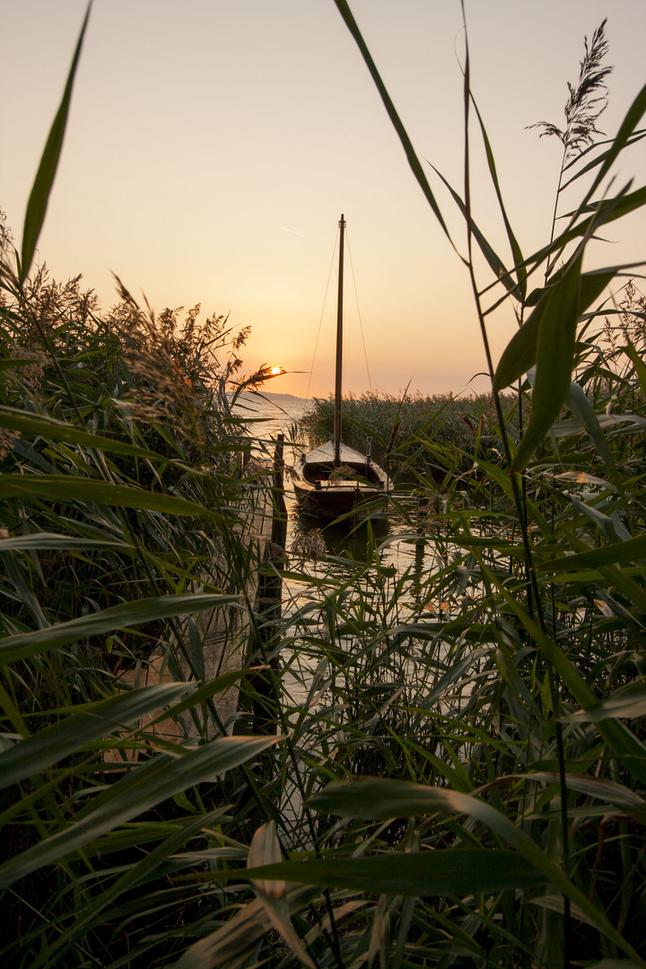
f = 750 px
What distance is the green reed leaf @ (413,871) from the camera at, in inches?
=> 31.7
